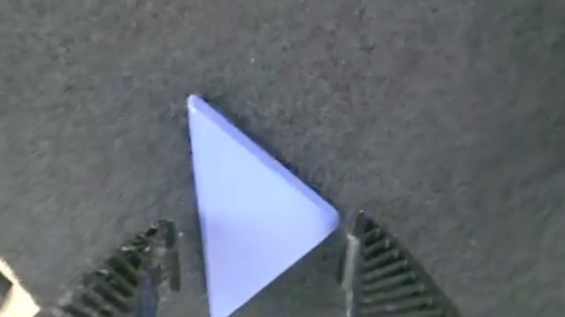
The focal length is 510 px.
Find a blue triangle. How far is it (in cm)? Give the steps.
Pixel: (246, 191)
Endpoints: (197, 211), (320, 196)
Apparent size = √((320 − 197)² + (211 − 196)²) = 124 px
Actual size ≈ 3.1 cm
Distance from the camera = focal length × actual size ÷ apparent size = 510 × 3.1 ÷ 124 = 12.8 cm
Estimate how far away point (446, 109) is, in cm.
11.6
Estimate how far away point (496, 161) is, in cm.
12.2
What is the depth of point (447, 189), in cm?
12.6
